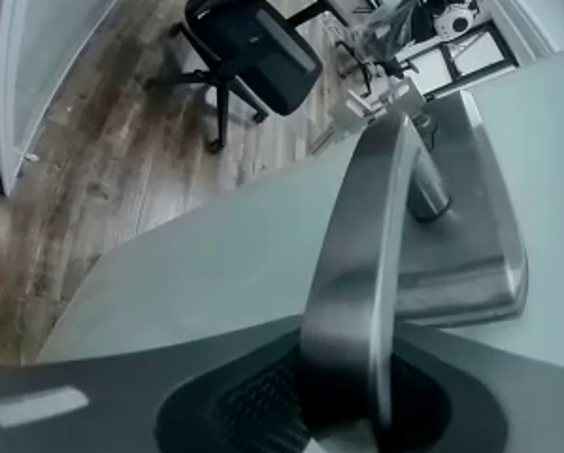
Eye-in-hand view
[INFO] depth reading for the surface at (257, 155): 1.40 m
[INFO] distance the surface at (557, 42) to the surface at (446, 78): 1.35 m
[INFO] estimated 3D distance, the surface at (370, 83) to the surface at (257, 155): 1.74 m
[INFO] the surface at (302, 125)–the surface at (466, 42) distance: 2.92 m
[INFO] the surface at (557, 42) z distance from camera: 1.55 m
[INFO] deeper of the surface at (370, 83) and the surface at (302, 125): the surface at (370, 83)
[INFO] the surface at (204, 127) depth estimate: 1.20 m
